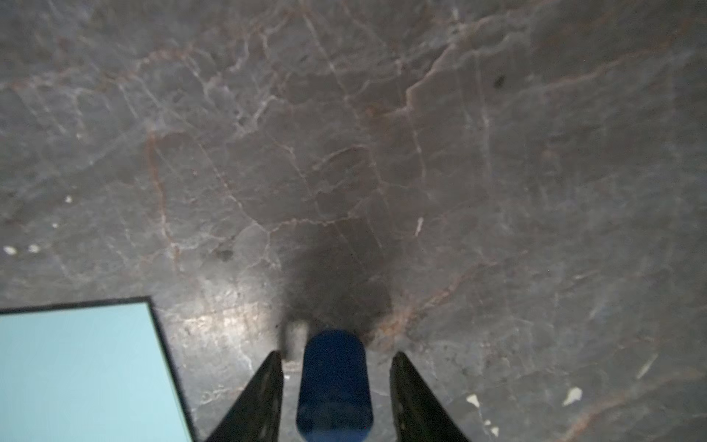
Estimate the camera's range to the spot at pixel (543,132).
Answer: 3.1 in
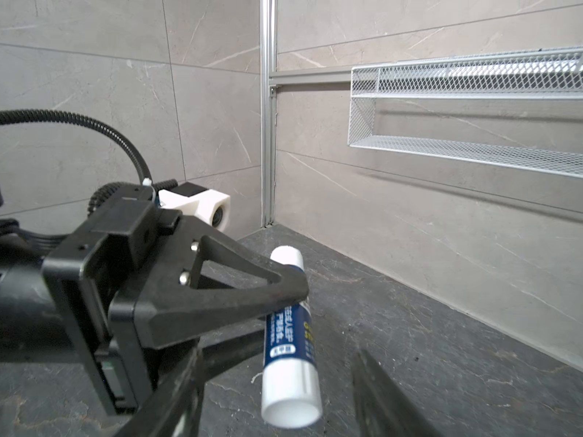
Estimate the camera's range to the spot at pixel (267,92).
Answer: 29.3 in
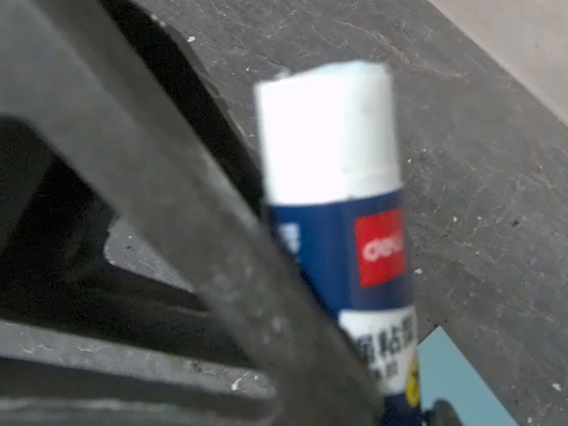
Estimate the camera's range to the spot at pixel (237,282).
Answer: 2.6 in
